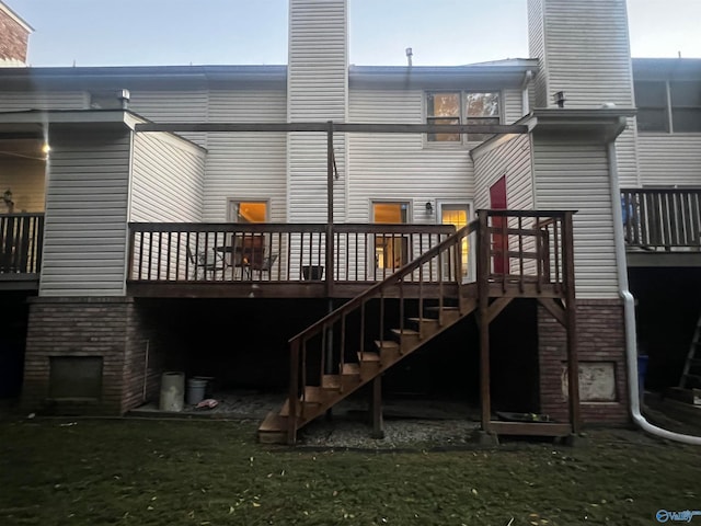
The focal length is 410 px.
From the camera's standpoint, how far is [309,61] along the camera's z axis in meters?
9.23

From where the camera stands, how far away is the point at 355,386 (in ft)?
16.8

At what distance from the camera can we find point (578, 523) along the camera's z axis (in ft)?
10.7

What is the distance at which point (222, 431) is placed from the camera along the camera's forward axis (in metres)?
5.52

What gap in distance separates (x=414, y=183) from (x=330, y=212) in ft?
11.6

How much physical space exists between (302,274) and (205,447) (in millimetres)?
3033

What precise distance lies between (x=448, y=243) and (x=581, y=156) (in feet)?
10.6

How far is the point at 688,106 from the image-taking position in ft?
31.7

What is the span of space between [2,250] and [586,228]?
943 cm

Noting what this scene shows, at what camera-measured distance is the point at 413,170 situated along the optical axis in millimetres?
9250

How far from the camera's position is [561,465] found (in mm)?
4457

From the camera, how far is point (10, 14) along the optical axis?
35.5ft

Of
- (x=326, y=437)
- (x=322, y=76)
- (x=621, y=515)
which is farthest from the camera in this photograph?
(x=322, y=76)

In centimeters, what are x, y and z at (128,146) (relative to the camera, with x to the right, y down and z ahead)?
(-355, -187, 652)

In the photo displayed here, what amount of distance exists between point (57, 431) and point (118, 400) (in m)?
0.84

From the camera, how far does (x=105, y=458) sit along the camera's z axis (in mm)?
4469

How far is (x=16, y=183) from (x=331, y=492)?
10188 mm

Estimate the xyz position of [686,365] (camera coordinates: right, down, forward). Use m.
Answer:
(5.84, 1.78, 7.09)

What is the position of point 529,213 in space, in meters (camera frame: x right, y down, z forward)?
(2.36, -0.66, 5.36)

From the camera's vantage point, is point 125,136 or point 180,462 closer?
point 180,462

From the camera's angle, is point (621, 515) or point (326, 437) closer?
point (621, 515)

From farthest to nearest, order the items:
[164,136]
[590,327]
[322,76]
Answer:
[322,76] → [164,136] → [590,327]

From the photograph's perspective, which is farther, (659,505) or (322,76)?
(322,76)
